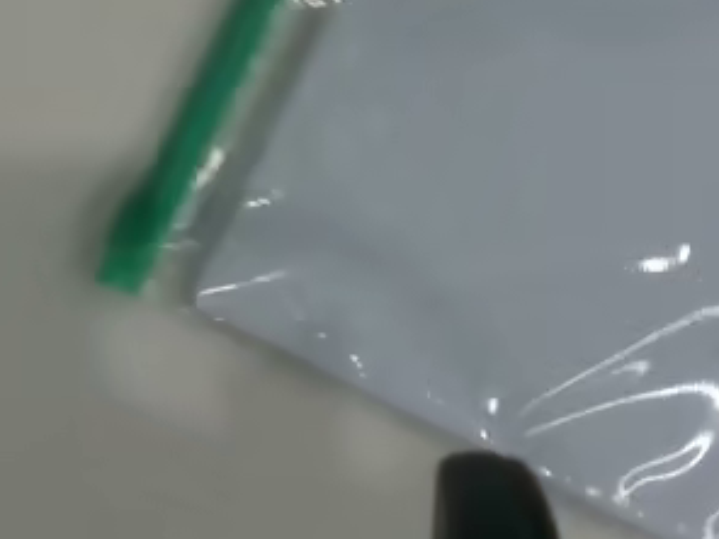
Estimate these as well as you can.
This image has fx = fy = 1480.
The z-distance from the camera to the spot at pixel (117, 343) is 312 mm.
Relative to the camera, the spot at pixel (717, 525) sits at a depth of 347 mm.
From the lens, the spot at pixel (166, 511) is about 317 mm away.
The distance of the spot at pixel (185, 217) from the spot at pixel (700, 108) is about 118 mm.
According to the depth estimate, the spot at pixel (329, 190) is 320 mm from the camera.
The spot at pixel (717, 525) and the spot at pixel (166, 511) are 125 mm apart.
